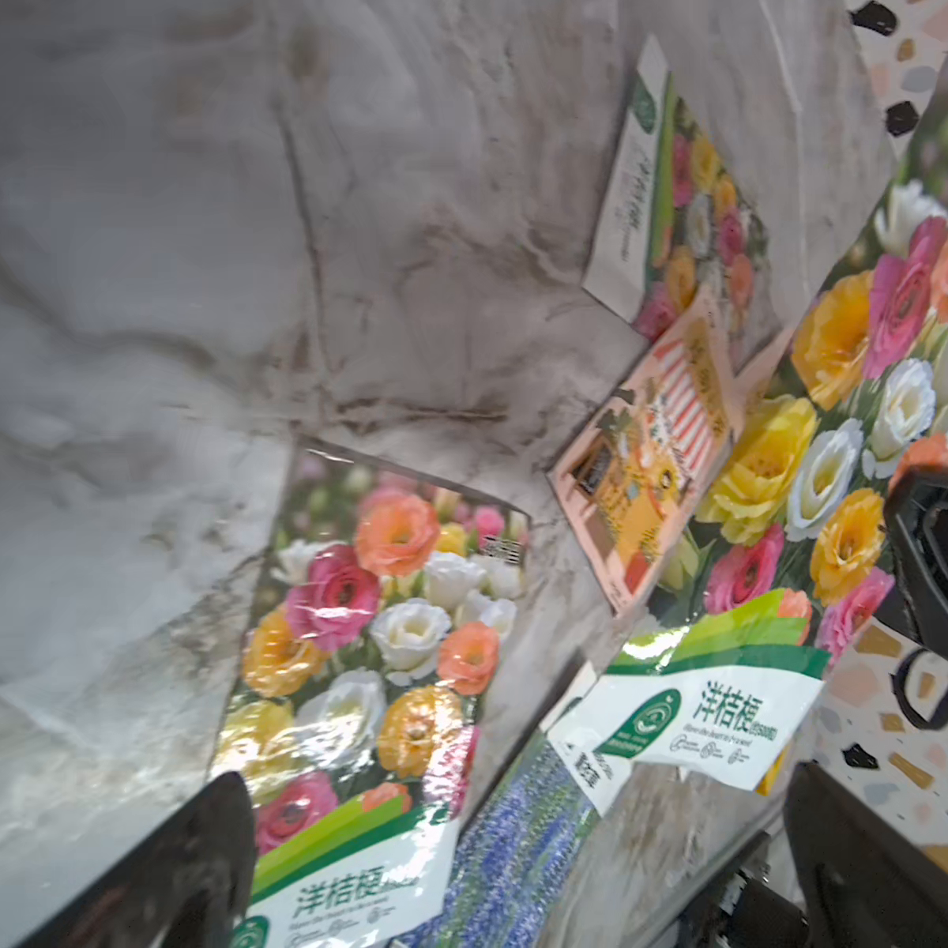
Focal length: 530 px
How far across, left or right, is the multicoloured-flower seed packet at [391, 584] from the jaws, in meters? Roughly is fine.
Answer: Looks like 0.05 m to the left.
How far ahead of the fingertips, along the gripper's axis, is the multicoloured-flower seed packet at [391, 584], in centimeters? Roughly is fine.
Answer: 10 cm more.
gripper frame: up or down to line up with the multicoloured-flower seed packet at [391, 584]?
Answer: Shift down.
